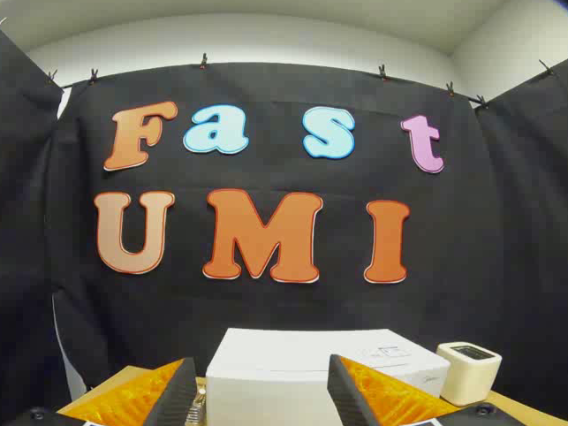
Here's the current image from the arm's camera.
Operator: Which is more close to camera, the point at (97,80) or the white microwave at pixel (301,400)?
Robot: the white microwave at pixel (301,400)
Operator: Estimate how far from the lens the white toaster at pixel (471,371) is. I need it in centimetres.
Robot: about 47.4cm
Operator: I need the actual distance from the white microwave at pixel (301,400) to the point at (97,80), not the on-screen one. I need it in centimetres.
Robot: about 153.0cm
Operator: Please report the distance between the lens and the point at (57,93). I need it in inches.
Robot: about 36.5in
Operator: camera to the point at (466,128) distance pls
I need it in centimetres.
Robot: about 105.5cm
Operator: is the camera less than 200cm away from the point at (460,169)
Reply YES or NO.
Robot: YES
